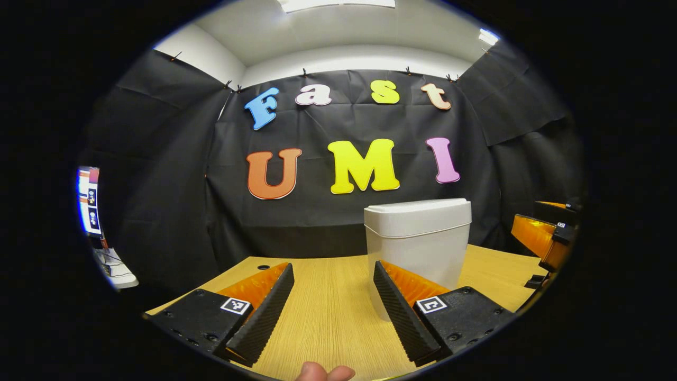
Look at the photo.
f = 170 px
[INFO] the white desktop garbage bin @ (417,240) depth (from camera): 0.233m
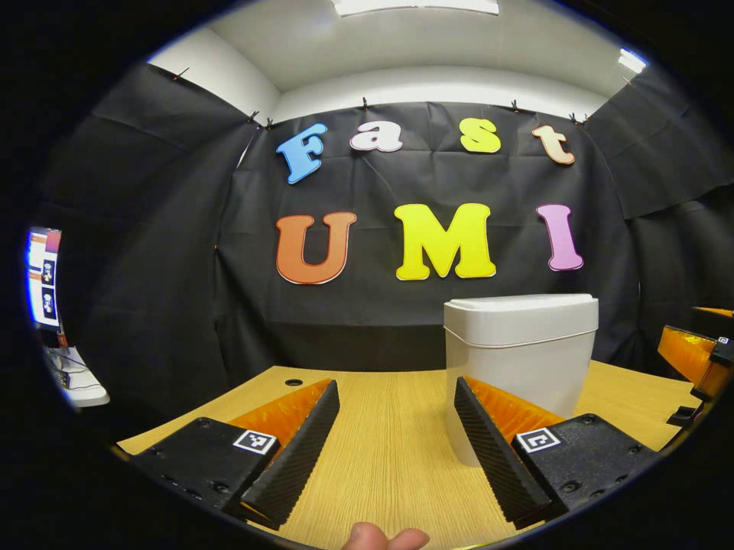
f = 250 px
[INFO] the wooden table @ (388,443) depth (from camera): 0.334m
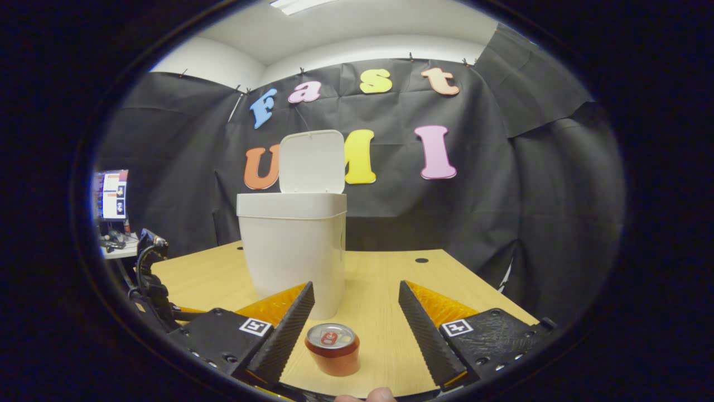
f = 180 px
[INFO] the bin @ (292,245) depth (from camera): 0.266m
